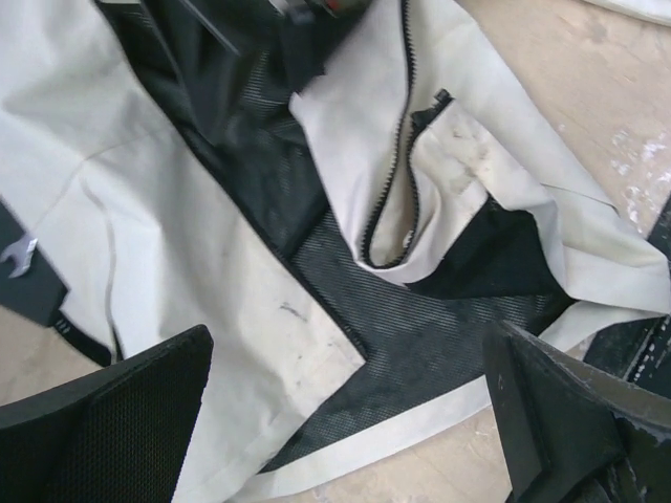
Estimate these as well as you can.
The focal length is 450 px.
Query: Check whether the zipper at pixel 387,189 lies at a greater depth than the point at 245,135. True or false?
Result: False.
Query: So how far away from us is the point at 127,439 in this picture?
Result: 9.9cm.
Query: Quick one: depth of the point at 623,210?
Result: 33.6cm.
Query: Checking: how far is the point at 326,214 from my camera right now?
Result: 40.5cm.
Query: Distance of the point at 593,387 from the lens?
Result: 8.6cm.
Query: From the camera, how far is the point at 531,115?
Result: 34.3cm.
Query: From this vantage point, how far off is the point at 496,81?
Result: 34.9cm.
